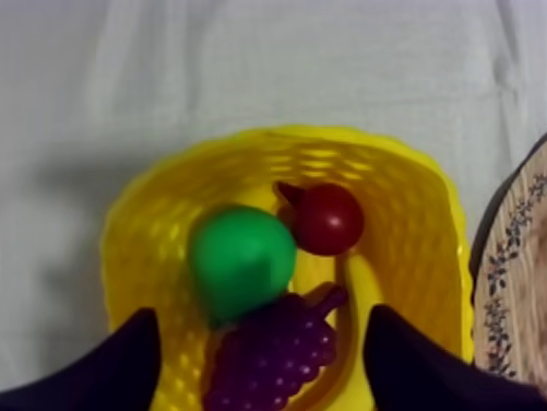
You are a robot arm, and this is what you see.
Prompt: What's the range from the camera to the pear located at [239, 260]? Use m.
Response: 0.262

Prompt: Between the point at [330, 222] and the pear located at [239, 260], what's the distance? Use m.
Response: 0.065

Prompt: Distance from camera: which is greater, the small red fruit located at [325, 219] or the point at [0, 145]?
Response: point at [0, 145]

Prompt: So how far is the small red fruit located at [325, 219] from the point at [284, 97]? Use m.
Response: 0.107

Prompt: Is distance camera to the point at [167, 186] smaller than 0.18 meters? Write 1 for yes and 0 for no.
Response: 0

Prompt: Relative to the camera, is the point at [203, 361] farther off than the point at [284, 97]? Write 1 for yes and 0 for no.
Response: 0

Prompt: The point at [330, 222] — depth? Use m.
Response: 0.277

